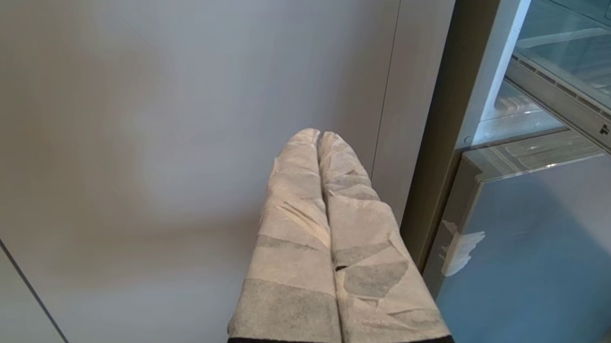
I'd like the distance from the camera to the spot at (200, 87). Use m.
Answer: Somewhere near 0.410 m.
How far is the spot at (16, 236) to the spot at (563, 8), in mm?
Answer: Around 694 mm, point to point.
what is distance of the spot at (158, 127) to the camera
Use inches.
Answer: Somewhere near 16.6 in.
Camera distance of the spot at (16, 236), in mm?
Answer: The spot at (16, 236) sits about 448 mm away.
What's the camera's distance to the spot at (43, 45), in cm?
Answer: About 33.7 cm.
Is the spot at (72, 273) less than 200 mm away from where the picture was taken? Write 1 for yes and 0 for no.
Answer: 0
